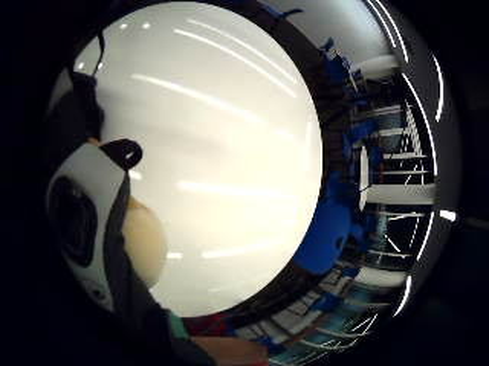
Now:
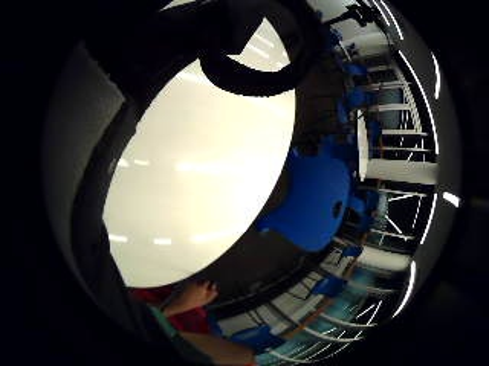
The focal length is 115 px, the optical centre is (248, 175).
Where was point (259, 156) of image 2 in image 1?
[297, 226]
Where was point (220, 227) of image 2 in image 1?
[271, 270]
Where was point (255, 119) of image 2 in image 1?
[300, 204]
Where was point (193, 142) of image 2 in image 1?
[269, 229]
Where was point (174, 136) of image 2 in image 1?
[260, 228]
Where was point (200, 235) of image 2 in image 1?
[260, 276]
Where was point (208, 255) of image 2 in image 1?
[260, 286]
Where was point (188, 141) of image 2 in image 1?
[267, 229]
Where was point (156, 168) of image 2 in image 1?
[247, 248]
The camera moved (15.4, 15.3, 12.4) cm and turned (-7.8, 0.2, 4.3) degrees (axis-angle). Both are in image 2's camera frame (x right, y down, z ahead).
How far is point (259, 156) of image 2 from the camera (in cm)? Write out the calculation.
Match in image 1: (297, 226)
Lens distortion: too large to triangulate
Depth ≈ 24.8 cm
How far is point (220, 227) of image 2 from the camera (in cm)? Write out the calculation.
Match in image 1: (271, 270)
Lens distortion: too large to triangulate
Depth ≈ 22.3 cm
